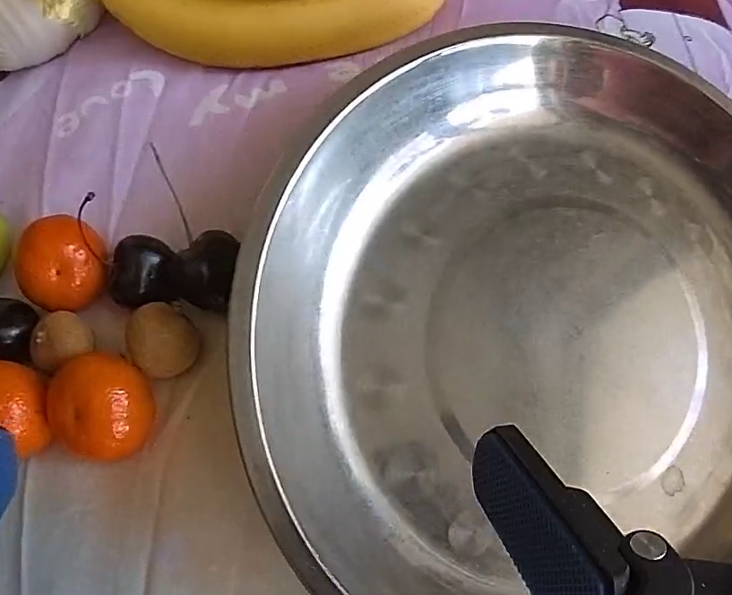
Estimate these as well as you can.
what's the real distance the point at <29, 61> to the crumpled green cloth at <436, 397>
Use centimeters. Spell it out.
not in this picture

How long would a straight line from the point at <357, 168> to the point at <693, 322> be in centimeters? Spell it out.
fifteen centimetres

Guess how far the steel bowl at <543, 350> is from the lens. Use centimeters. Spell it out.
nineteen centimetres

